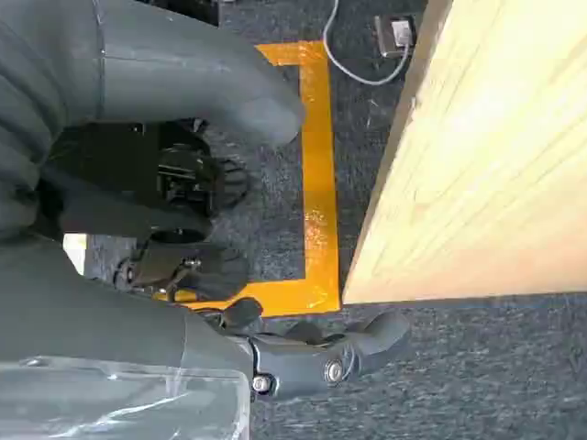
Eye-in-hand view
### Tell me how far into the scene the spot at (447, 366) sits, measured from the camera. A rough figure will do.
60cm.

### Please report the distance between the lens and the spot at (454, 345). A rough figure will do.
61cm.

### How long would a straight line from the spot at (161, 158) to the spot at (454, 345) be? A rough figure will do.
54cm.

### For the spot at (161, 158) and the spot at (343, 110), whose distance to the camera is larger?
The spot at (343, 110).

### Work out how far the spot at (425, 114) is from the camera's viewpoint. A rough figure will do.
14cm.

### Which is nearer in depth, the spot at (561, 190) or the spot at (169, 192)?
The spot at (561, 190).

